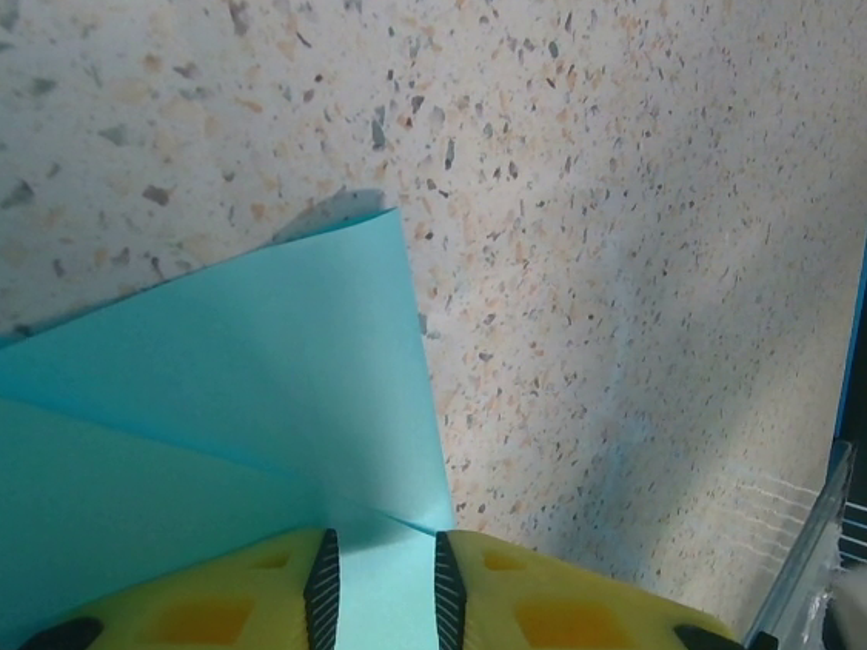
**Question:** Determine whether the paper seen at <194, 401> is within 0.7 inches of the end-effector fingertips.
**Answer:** Nope.

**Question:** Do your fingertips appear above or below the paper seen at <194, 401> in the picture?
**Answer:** Below.

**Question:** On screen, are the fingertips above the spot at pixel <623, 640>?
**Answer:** Yep.

